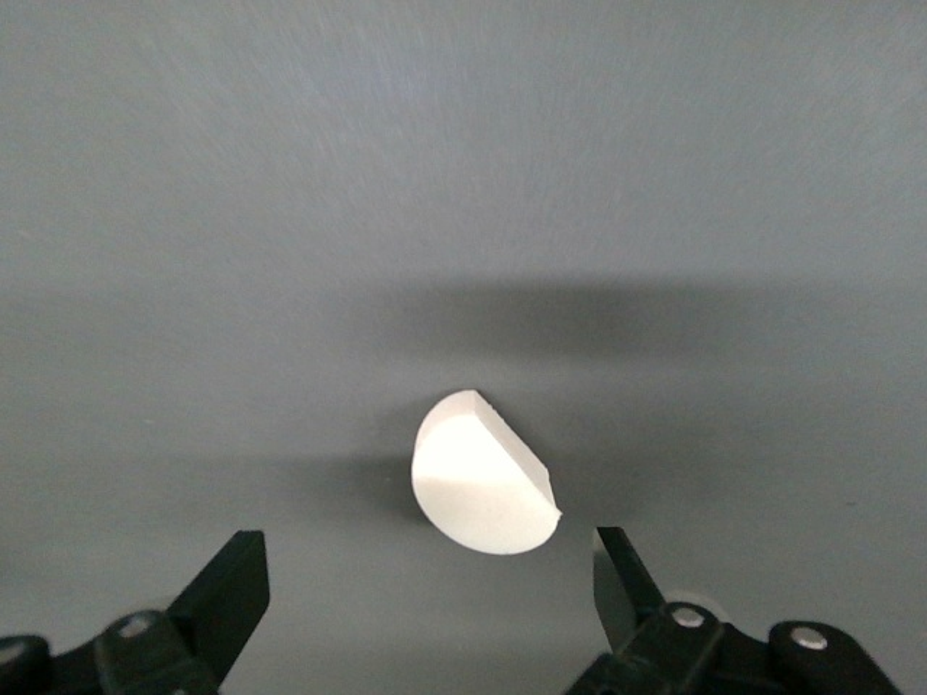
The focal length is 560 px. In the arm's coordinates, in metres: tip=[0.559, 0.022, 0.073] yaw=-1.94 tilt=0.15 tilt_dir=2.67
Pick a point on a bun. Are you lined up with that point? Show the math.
Bun: pixel (484, 474)
Spot straight below the gripper: (441, 497)
Offset right in the image ≈ 0.016 m
Offset up in the image ≈ 0.009 m
Image right, in the arm's axes = (cos(yaw), sin(yaw)) = (cos(-1.94), sin(-1.94)) = (-0.361, -0.933)
Image up, in the arm's axes = (-sin(yaw), cos(yaw)) = (0.933, -0.361)
Move = offset right · image right + offset up · image up = 0.016 · (-0.361, -0.933) + 0.009 · (0.933, -0.361) = (0.003, -0.018) m
New position = tip + move = (0.559, 0.022) + (0.003, -0.018) = (0.562, 0.004) m
Length of the move = √(0.003² + (-0.018)²) = 0.018 m
Lined up (within 0.02 m)? 0.018 < 0.02, so yes
